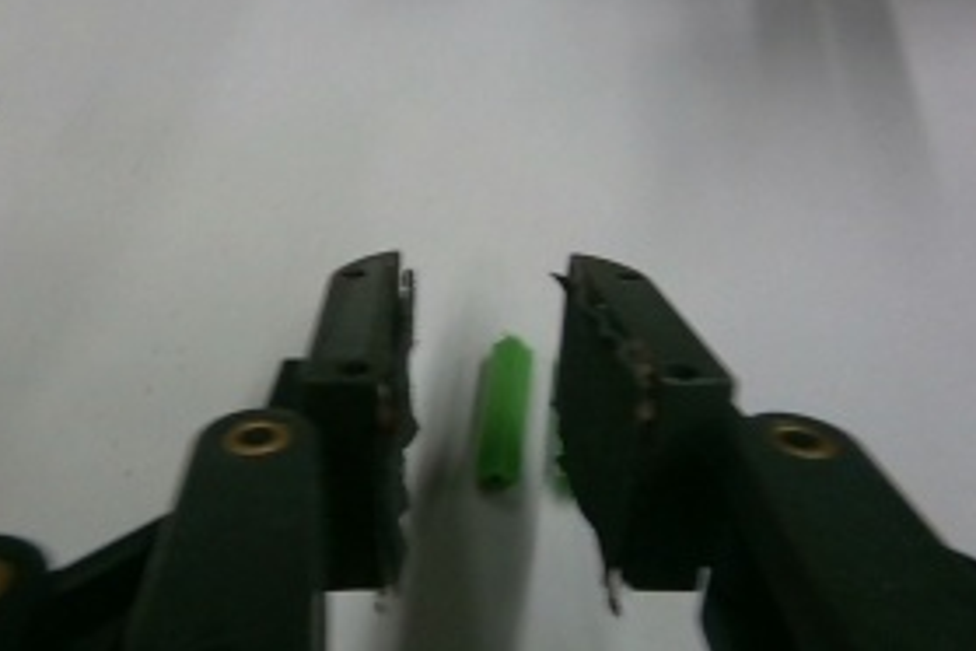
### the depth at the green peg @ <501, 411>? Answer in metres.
Approximately 0.122 m

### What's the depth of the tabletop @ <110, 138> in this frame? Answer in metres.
Approximately 0.149 m

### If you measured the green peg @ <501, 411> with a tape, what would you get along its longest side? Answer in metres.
Approximately 0.026 m

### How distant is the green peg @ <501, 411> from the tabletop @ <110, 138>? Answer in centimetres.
Approximately 9.3 cm

